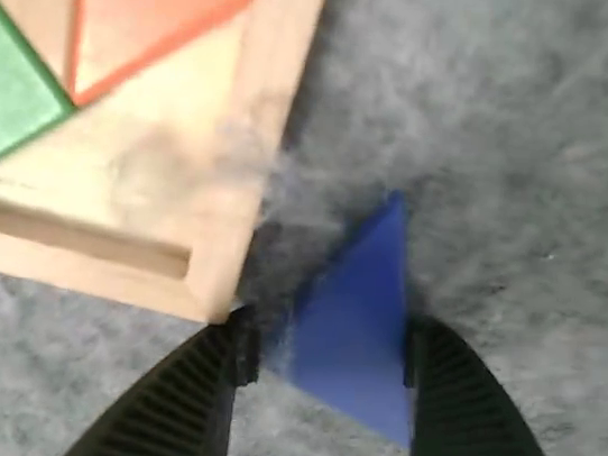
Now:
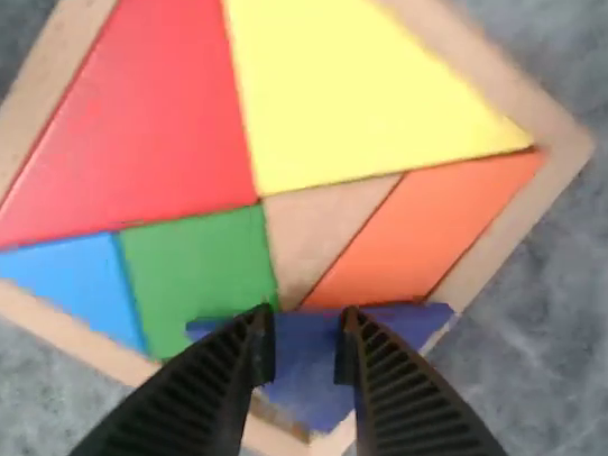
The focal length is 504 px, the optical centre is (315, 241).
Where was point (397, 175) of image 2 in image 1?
out of view
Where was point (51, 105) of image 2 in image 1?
out of view
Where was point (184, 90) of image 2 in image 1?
out of view
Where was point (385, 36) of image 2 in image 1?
out of view
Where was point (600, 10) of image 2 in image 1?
out of view
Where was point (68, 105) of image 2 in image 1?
out of view
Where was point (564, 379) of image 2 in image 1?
out of view
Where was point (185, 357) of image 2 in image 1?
on the gripper
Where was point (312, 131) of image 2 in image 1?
out of view
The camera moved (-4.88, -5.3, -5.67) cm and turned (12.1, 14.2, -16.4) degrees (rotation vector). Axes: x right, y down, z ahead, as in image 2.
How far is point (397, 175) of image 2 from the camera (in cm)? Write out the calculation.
In image 1: out of view, so can't triangulate
Depth by eye ~ 12.3 cm
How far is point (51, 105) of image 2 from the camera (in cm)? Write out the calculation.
In image 1: out of view, so can't triangulate
Depth by eye ~ 11.5 cm
